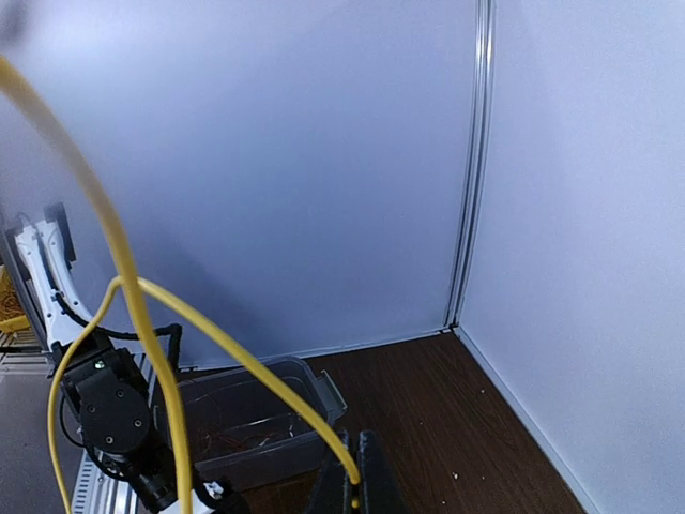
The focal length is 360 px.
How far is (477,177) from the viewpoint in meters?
0.732

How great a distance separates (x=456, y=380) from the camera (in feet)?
2.322

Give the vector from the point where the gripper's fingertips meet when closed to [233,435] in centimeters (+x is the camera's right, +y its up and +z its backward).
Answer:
(-20.5, -26.8, -48.2)

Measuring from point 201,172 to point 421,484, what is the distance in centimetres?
65.2

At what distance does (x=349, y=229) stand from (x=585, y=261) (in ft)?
1.474

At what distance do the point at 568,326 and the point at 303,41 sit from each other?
66.0 centimetres

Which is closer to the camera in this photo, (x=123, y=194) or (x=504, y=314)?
(x=123, y=194)

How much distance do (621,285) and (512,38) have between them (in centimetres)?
47.4

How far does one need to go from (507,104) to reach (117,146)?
0.726 m

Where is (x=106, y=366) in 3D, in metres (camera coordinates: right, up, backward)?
(-0.228, -0.106, -0.280)

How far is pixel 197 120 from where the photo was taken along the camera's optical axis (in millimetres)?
564

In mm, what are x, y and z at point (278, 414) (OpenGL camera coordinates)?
(-128, -297, -622)

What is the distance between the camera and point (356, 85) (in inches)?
23.89

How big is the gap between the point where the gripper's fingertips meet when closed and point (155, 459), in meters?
0.260

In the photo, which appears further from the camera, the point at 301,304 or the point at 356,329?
the point at 356,329

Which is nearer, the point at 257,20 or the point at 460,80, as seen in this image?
the point at 257,20

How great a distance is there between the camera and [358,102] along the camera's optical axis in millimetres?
623

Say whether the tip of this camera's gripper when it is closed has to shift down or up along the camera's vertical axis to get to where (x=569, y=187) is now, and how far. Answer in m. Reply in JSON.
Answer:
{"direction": "up", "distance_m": 0.160}

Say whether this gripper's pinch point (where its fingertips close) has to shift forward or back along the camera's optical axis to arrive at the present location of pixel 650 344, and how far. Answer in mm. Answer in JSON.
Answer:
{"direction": "forward", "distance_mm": 269}

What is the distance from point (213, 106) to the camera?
0.562m

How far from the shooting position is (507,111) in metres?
0.612

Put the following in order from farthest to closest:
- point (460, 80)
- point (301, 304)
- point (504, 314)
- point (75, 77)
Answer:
point (301, 304)
point (504, 314)
point (460, 80)
point (75, 77)

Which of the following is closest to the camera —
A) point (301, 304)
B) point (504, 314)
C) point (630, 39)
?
point (630, 39)

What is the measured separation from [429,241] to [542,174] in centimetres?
30.6

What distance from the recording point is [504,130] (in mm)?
631

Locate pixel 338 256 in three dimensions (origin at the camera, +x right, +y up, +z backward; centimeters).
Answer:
(-1.9, -0.4, -75.5)

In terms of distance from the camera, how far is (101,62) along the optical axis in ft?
1.526
